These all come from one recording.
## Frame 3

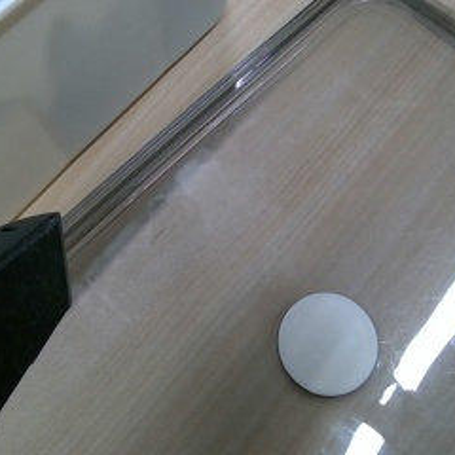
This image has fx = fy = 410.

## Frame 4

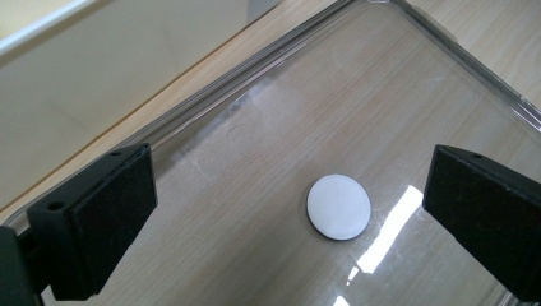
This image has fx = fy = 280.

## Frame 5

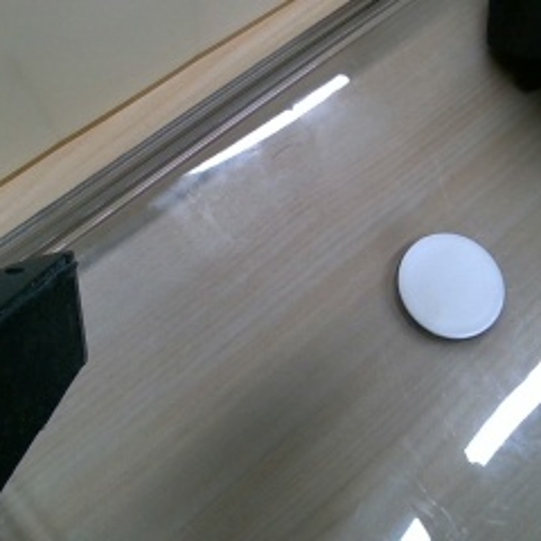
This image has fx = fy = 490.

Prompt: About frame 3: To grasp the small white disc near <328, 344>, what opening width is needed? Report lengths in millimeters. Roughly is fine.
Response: Approximately 36 mm.

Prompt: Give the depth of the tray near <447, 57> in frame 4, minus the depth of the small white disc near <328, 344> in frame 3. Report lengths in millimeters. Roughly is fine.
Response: 52 mm.

